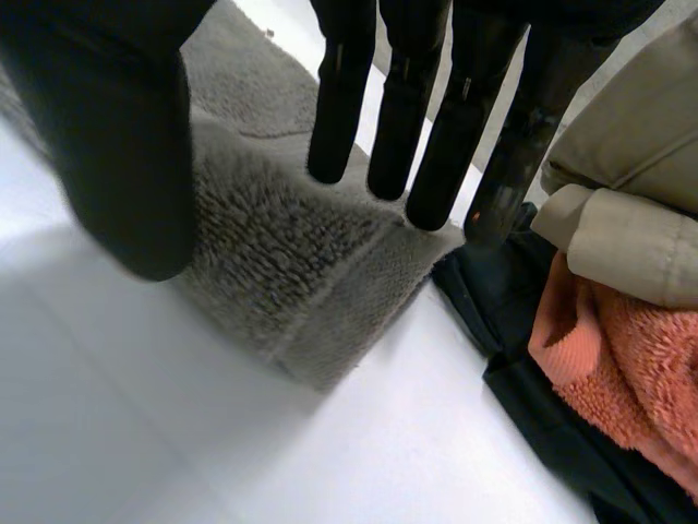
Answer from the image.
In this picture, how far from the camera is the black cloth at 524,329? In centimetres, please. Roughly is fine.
It's 20 centimetres away.

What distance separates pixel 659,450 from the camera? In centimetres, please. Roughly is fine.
About 15 centimetres.

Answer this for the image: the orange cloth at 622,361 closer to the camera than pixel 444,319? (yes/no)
yes

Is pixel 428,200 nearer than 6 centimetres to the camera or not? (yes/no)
no

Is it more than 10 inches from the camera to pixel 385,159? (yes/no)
no

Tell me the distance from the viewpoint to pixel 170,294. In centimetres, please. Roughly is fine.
Maybe 13 centimetres.

